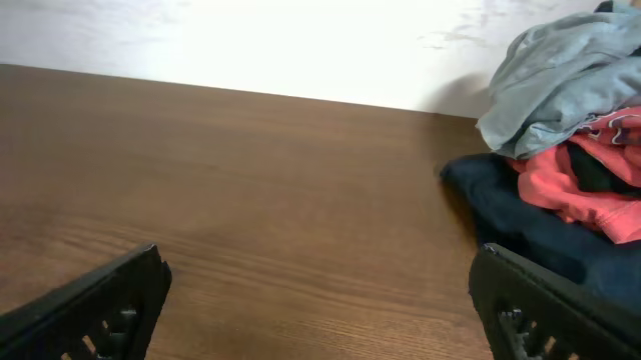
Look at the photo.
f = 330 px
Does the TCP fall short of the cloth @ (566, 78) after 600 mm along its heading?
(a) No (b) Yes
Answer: a
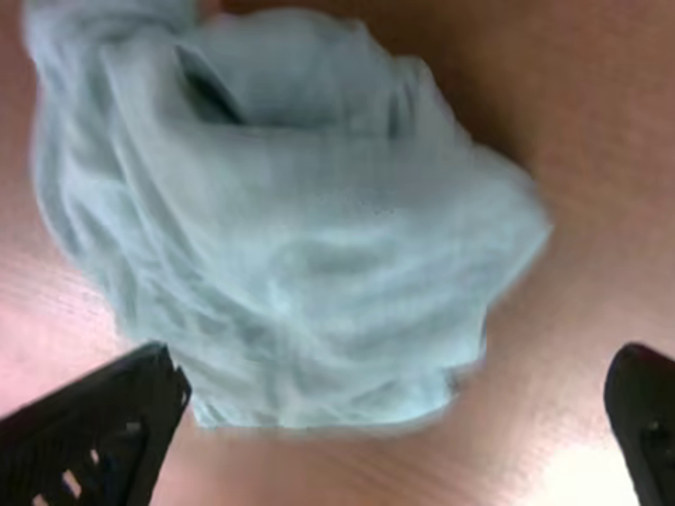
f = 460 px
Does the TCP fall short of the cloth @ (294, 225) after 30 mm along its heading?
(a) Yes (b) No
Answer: a
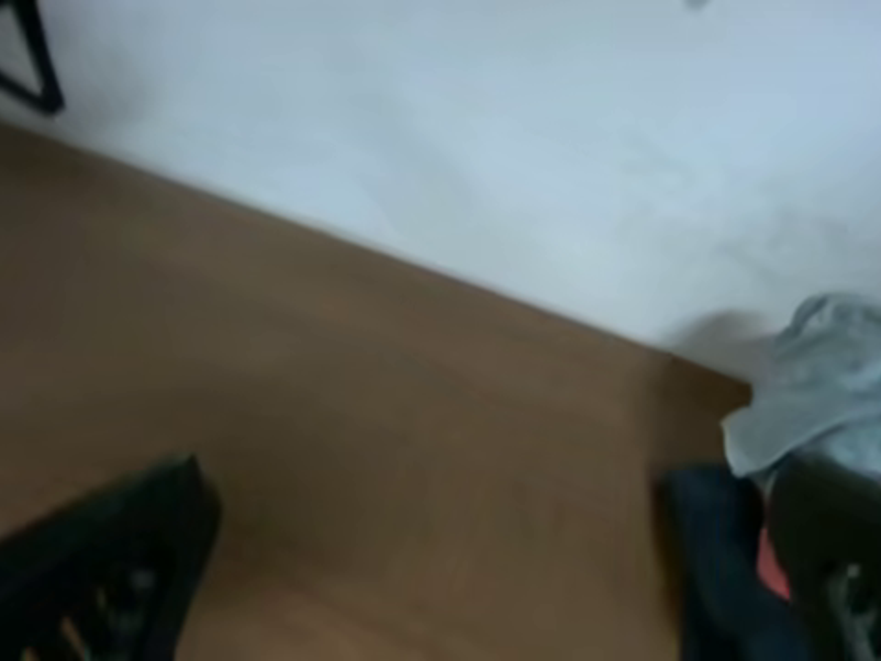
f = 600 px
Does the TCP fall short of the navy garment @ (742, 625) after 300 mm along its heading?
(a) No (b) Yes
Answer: a
